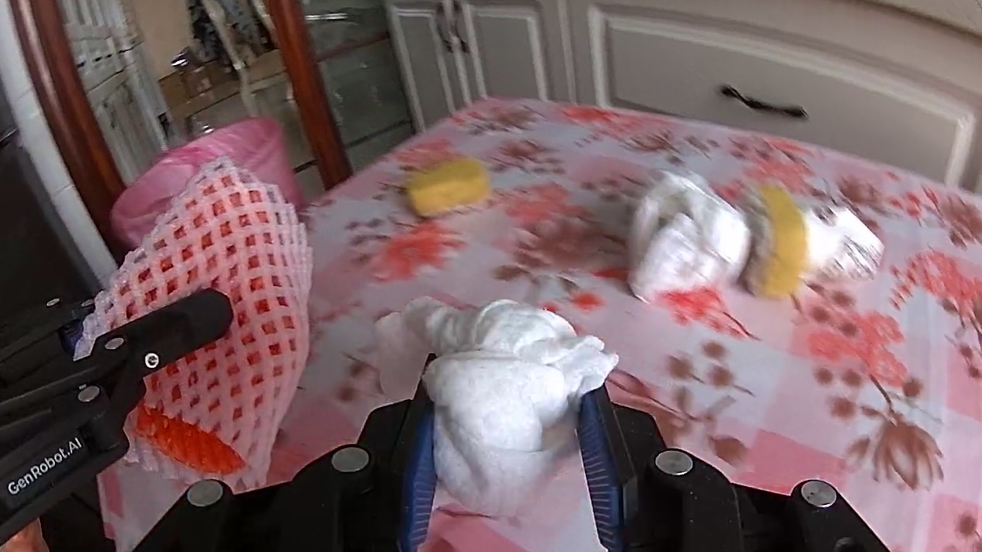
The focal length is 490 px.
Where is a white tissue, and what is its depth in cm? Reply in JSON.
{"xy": [690, 238], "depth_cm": 26.4}
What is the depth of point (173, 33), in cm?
408.0
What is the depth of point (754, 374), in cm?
23.8
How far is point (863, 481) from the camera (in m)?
0.170
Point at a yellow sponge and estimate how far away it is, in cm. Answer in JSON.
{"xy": [459, 182], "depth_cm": 40.1}
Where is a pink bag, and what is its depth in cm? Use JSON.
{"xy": [136, 220], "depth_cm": 38.1}
